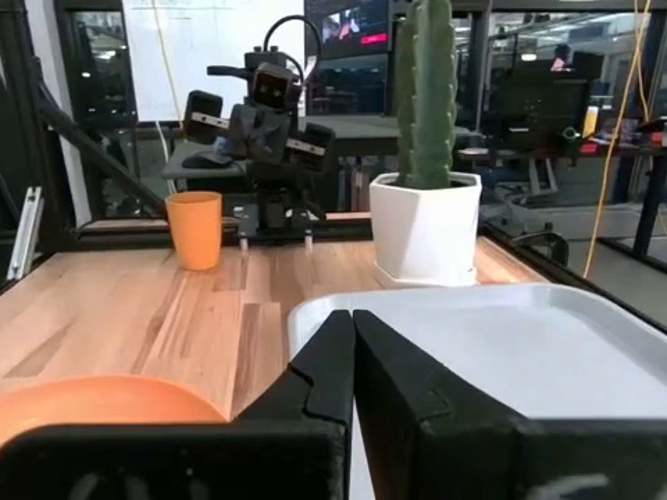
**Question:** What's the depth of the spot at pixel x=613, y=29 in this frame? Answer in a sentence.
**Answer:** Judging by eye, the spot at pixel x=613, y=29 is 3.40 m from the camera.

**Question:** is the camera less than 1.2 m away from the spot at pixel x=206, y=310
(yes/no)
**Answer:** yes

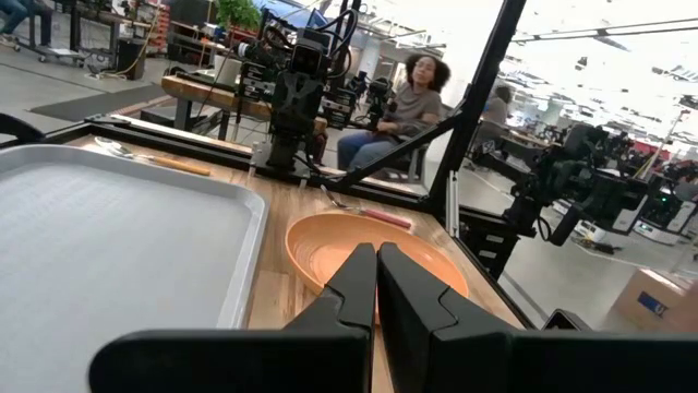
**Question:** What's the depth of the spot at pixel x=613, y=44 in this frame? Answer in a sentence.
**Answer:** Judging by eye, the spot at pixel x=613, y=44 is 4.39 m from the camera.

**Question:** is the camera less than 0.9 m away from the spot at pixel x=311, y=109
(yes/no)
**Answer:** yes

